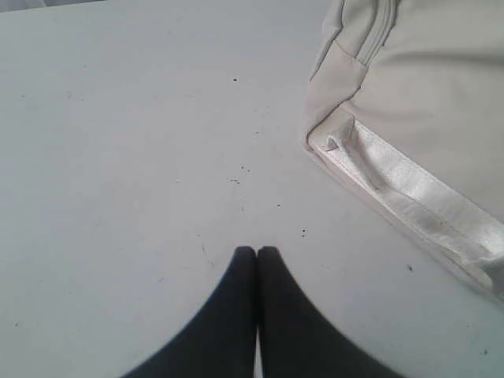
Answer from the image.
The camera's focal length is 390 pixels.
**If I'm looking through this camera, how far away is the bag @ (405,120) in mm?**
264 millimeters

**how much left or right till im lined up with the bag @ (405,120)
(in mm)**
Right 103 millimeters

